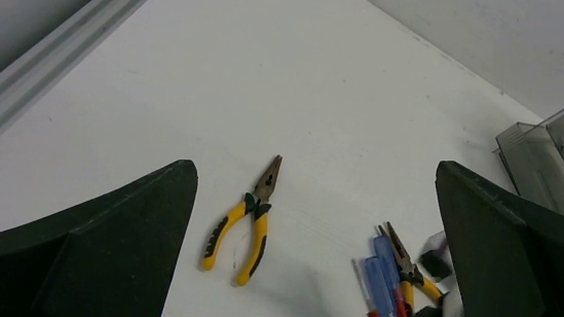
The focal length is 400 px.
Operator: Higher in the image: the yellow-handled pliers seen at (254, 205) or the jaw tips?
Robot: The jaw tips are higher in the image.
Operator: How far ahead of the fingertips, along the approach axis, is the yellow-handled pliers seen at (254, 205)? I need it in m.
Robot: About 0.135 meters, forward only.
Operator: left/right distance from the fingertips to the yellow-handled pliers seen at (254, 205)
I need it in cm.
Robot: From here, 8.2 centimeters to the left.
